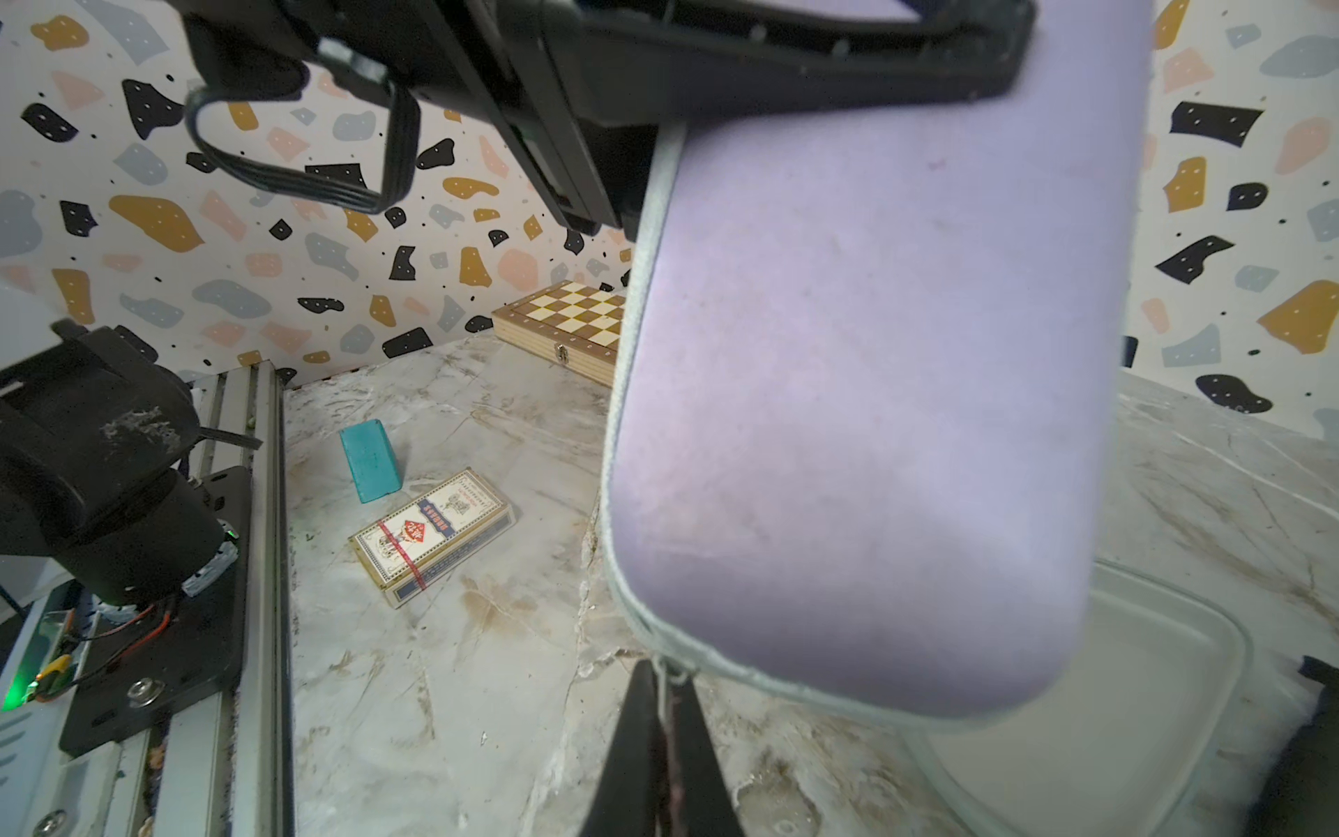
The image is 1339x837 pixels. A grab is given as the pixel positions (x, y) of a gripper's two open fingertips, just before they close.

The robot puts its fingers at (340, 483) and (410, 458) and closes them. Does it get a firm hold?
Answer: Yes

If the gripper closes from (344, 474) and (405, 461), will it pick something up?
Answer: Yes

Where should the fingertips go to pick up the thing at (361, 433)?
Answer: [[340, 481], [410, 457]]

